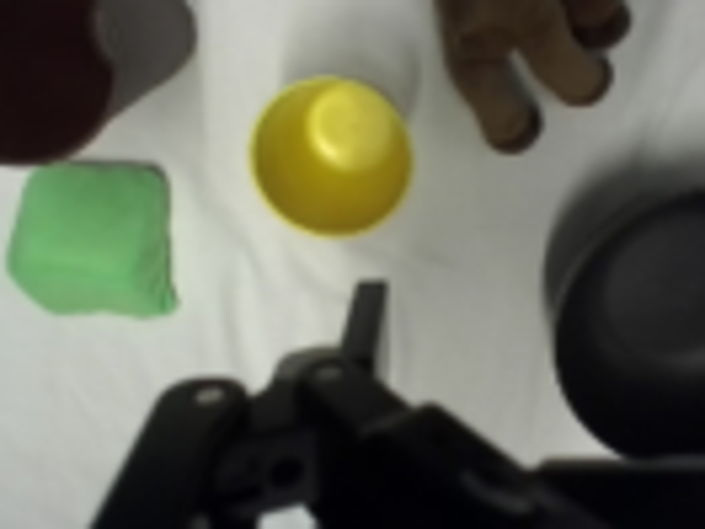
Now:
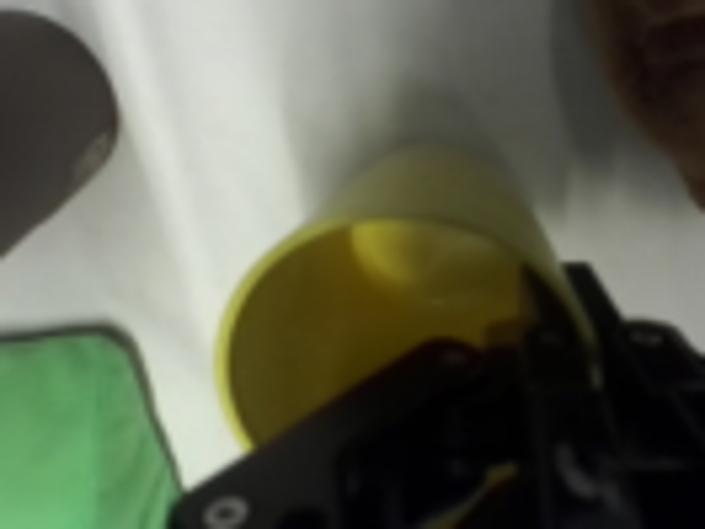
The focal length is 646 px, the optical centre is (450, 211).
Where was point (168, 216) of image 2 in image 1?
[208, 105]
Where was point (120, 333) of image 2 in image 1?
[160, 172]
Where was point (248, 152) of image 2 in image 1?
[263, 77]
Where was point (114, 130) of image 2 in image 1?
[191, 52]
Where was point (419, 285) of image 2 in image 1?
[343, 163]
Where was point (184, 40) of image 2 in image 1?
[242, 12]
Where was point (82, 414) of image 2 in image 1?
[136, 208]
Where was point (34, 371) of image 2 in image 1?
[109, 181]
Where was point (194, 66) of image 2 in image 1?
[244, 26]
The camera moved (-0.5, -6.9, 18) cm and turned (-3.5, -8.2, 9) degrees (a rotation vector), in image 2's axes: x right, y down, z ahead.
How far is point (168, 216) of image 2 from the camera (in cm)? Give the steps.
Same point in image 1: (208, 105)
Lens distortion: small
Without the rotation = (208, 105) rotated by (3.5, 8.2, -9) degrees = (291, 101)
Parallax in x = 291 - 168 = 123 px
Pixels from centre = 291 - 450 = -159 px
Depth = (focal length * move right - pixels from centre * move ahead) / parallax = (646 * (-0.5) - (-159) * 18) / 123 = (-323 - (-2862)) / 123 = 2539 / 123 = 20.6 cm
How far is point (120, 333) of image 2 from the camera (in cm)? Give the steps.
Same point in image 1: (160, 172)
Lens distortion: small
Without the rotation = (160, 172) rotated by (3.5, 8.2, -9) degrees = (259, 172)
Parallax in y = 172 - 333 = -161 px
Pixels from centre = 172 - 211 = -39 px
Depth = (focal length * move down - pixels from centre * move ahead) / parallax = (646 * (-6.9) - (-39) * 18) / (-161) = (-4457.4 - (-702)) / (-161) = -3755.4 / (-161) = 23.3 cm
